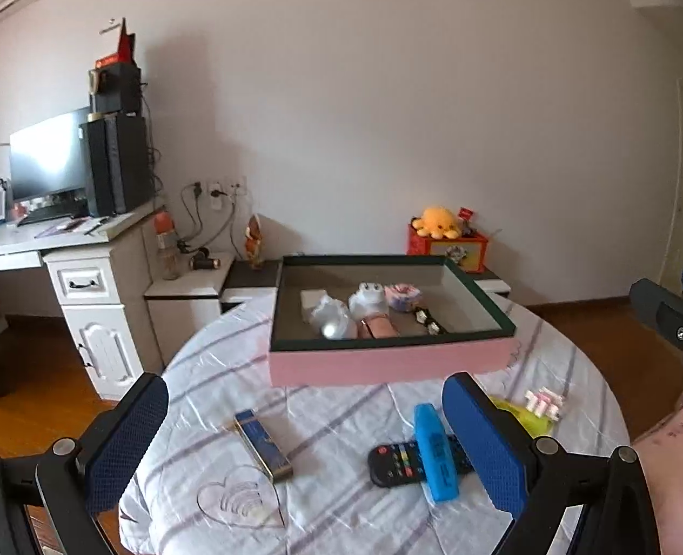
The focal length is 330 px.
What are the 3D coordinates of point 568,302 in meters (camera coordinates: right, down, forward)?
(1.554, 0.166, 1.876)

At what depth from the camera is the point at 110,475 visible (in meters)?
0.057

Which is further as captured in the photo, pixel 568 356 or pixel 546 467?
pixel 568 356

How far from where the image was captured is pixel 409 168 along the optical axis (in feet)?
4.616

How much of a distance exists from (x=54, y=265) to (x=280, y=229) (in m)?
0.940

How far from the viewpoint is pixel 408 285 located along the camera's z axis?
50.6 centimetres

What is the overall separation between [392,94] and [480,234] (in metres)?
0.803

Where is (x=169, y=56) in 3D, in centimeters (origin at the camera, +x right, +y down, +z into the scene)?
(-69.7, -95.4, 105.0)

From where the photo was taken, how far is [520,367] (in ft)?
1.194

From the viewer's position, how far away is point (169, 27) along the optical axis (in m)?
0.993

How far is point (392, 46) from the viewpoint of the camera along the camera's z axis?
1182 mm

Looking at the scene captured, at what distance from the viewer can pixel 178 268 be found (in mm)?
1190

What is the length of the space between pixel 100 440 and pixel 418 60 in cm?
158.4

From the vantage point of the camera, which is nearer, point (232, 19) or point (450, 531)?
point (450, 531)

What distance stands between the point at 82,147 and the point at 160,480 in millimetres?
1171

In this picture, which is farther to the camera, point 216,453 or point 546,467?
point 216,453

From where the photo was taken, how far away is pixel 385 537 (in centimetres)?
18.3

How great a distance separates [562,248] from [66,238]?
7.860ft

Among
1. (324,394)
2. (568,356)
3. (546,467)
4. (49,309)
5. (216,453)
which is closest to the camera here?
(546,467)

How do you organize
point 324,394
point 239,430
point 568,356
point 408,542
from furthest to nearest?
point 568,356, point 324,394, point 239,430, point 408,542

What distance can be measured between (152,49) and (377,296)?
144.8cm

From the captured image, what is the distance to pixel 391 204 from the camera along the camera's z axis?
1459 millimetres

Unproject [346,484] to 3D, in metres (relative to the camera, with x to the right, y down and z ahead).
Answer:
(0.008, 0.163, 0.228)
